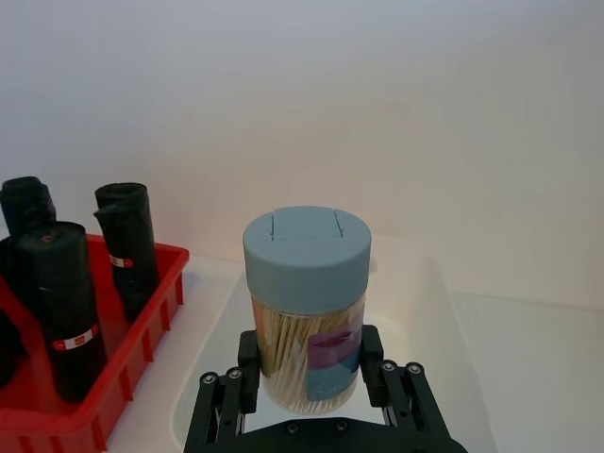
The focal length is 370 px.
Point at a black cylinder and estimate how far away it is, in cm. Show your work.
Position in the image: (123, 214)
Edges: (110, 254), (153, 248)
Span in the image = √((153 - 110)² + (254 - 248)²) = 43 px
Actual span ≈ 4.2 cm
Distance from the camera = focal length × actual span / span in the image = 370 × 4.2 / 43 = 36.1 cm
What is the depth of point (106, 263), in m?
0.46
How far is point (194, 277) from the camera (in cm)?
52.3
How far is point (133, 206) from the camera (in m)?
0.35
